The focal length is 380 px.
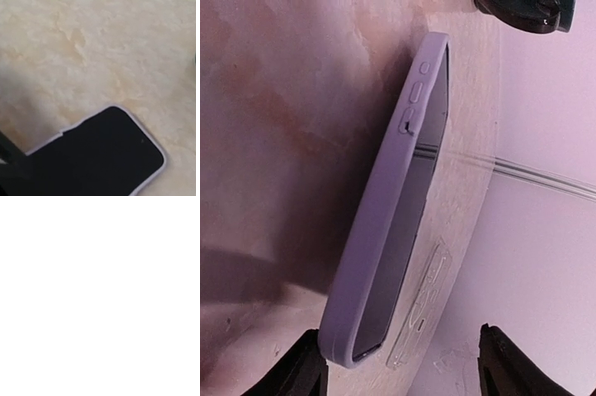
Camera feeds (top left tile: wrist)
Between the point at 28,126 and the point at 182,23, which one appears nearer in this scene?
the point at 28,126

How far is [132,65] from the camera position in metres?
0.401

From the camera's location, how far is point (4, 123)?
33.2 cm

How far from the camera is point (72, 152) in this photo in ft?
1.026

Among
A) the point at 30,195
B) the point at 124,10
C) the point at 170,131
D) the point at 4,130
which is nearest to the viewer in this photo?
the point at 30,195

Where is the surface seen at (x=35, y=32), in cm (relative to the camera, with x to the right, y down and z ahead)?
(-6.7, -7.0, 40.6)

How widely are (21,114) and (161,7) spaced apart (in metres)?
0.236

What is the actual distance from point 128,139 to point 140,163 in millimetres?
24

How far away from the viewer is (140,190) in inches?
12.41

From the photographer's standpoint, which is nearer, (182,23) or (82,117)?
(82,117)

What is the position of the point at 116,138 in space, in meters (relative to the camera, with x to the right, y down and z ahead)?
(0.016, 0.035, 0.329)

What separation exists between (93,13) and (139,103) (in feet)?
0.432

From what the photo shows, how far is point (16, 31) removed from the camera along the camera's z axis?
0.402 meters

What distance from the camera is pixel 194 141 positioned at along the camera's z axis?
1.171ft

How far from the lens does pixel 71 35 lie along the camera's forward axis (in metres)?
0.412

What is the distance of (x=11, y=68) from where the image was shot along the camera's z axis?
37.0 cm

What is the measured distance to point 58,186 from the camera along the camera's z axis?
11.50 inches

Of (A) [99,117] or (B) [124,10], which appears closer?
(A) [99,117]

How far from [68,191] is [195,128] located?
0.147m

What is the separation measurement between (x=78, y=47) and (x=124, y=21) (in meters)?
0.074

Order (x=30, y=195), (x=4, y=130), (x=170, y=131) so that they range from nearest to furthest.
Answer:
(x=30, y=195) < (x=4, y=130) < (x=170, y=131)

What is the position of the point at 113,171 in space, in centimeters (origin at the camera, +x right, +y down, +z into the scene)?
(1.2, 6.0, 30.9)

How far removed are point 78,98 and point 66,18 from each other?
11.1 centimetres
